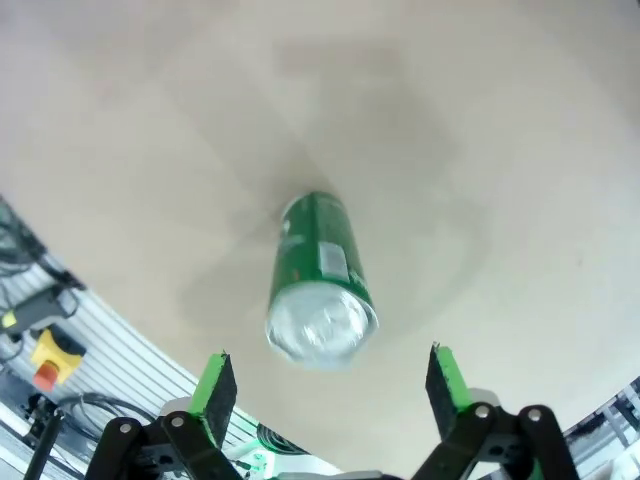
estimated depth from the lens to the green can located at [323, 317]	6.3 in.
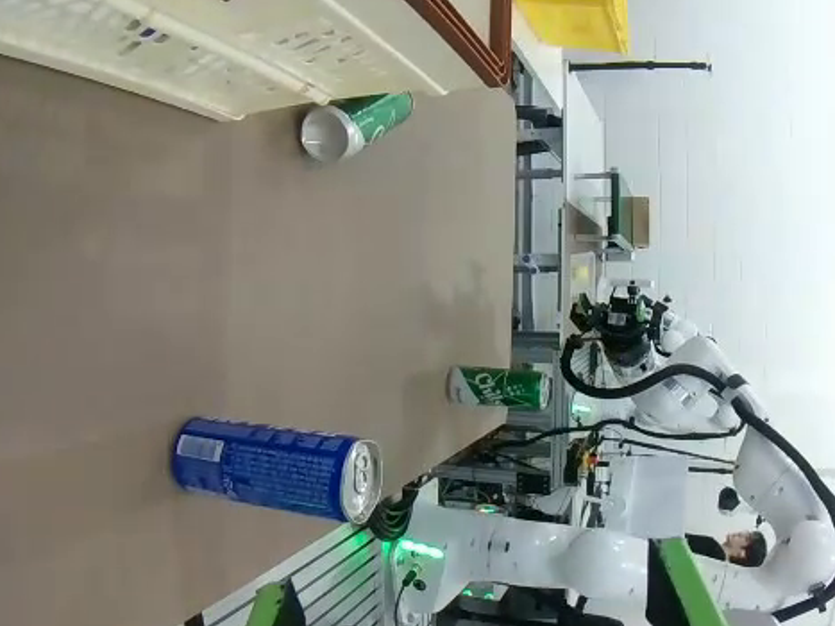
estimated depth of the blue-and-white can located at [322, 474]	14.1 in.
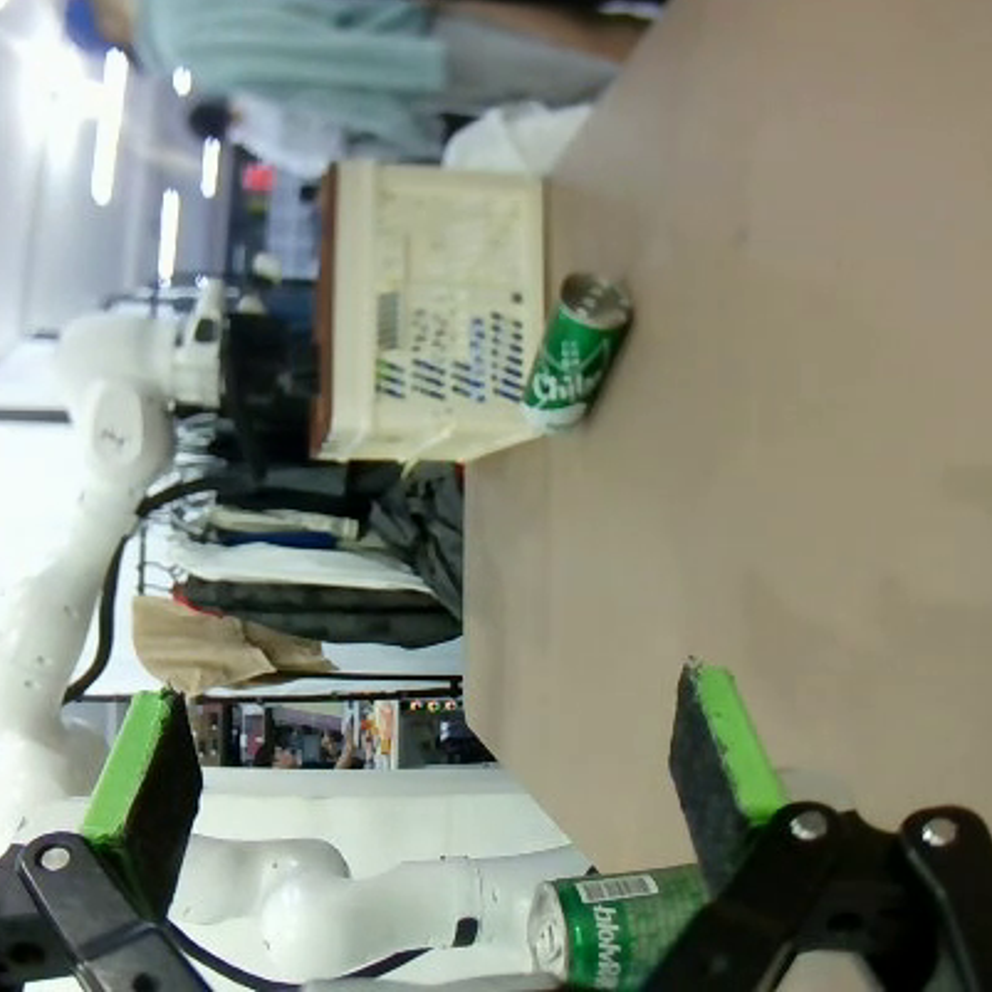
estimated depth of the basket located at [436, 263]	31.9 in.
